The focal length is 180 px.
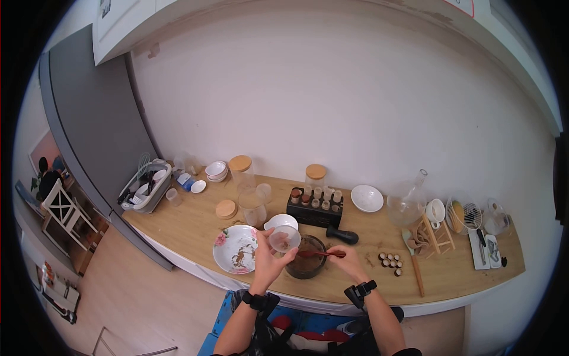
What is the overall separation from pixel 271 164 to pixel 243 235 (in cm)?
35.7

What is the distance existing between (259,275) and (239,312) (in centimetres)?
10.1

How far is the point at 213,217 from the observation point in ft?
2.438

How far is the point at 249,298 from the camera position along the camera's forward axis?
31.9 centimetres

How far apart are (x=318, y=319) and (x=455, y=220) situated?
3.091 feet

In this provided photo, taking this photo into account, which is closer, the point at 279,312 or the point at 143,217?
the point at 143,217

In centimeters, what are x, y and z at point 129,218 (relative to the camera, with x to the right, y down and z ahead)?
(-91.4, 22.5, 71.3)

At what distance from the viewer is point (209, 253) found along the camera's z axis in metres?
0.613

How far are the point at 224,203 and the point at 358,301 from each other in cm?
64.5

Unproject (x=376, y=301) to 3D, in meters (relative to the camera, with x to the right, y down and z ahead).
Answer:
(0.200, 0.284, 0.321)

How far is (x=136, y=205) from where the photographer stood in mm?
629

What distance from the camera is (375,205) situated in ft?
2.380

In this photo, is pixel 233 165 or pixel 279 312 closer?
pixel 233 165

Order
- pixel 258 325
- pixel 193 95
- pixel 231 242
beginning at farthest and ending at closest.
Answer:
pixel 193 95 → pixel 231 242 → pixel 258 325

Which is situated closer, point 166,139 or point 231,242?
point 231,242

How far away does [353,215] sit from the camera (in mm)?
742

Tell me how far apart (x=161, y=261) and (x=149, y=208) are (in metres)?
0.691

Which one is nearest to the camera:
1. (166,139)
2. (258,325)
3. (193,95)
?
(258,325)

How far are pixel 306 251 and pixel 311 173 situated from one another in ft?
1.050

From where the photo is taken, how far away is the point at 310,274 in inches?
19.96

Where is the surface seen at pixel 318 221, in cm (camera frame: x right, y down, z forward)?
(10.5, 16.1, 68.4)

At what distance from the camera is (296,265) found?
510mm

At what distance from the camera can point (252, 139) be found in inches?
32.59
